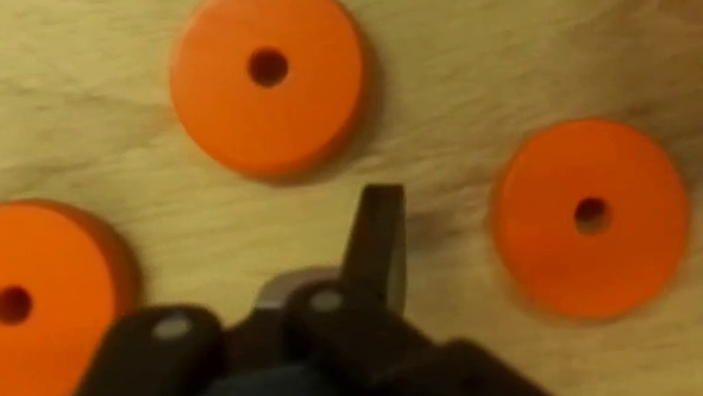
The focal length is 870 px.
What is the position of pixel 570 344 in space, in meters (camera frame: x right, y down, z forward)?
(0.042, 0.028, 0.168)

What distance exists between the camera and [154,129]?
17.4cm

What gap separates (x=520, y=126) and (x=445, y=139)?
1.5 centimetres

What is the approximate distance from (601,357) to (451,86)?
60 millimetres

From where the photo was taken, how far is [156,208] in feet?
0.569

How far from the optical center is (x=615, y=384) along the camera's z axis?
16.7cm

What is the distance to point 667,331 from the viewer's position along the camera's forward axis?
0.167 metres

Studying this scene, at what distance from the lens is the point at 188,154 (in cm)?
17.3

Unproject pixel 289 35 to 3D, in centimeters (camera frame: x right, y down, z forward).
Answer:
(-1.1, -3.0, 16.3)

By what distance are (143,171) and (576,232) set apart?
0.272 ft

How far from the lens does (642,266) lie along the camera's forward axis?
157mm

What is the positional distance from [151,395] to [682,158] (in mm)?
113

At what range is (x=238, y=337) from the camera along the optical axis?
0.120 meters

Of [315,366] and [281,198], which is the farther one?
[281,198]

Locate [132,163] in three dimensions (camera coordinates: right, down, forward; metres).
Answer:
(-0.041, -0.007, 0.174)

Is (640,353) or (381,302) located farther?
(640,353)

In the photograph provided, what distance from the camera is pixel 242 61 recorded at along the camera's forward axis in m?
0.163

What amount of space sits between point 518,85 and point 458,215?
28mm

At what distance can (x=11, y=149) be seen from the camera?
0.175m

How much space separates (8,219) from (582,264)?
103 mm

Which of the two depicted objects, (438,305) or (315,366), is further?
(438,305)
